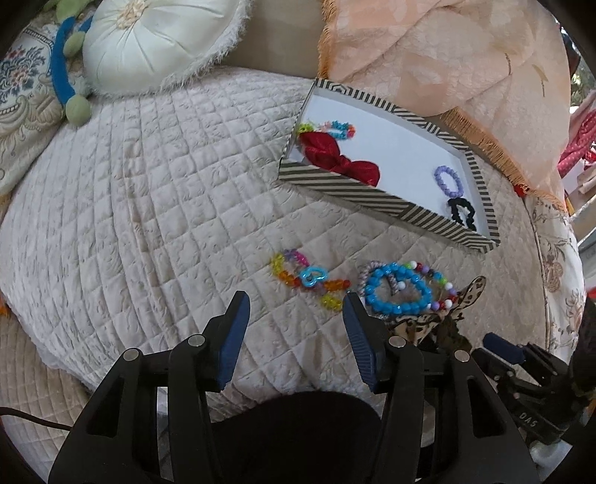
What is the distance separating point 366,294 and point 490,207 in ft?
0.920

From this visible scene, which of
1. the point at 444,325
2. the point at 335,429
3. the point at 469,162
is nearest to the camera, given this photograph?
the point at 335,429

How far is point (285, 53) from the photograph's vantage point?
37.3 cm

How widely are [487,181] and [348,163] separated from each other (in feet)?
1.244

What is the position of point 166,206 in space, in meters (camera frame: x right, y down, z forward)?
(-0.134, -0.039, 0.212)

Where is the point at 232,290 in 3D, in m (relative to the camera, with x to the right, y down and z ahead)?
(-0.053, 0.039, 0.188)

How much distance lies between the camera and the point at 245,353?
0.560 feet

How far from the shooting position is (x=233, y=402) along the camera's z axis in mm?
156

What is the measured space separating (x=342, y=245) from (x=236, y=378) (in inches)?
6.31

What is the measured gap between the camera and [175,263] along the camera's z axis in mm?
189

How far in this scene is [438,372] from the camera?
0.062m

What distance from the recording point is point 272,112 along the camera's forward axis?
0.308 metres

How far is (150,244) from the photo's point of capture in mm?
191

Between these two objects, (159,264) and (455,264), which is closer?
(159,264)

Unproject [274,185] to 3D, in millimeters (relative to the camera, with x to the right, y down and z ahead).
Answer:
(-22, -64, 245)

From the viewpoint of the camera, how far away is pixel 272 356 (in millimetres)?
173

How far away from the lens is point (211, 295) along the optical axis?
18.3 cm

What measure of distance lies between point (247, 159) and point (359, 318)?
0.228 m

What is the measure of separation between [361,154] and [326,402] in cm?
29.5

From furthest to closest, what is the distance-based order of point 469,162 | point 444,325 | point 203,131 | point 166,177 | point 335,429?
1. point 469,162
2. point 203,131
3. point 166,177
4. point 444,325
5. point 335,429

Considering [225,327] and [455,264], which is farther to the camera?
[455,264]

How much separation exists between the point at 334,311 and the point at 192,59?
43.2 cm

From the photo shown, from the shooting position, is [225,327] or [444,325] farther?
[444,325]
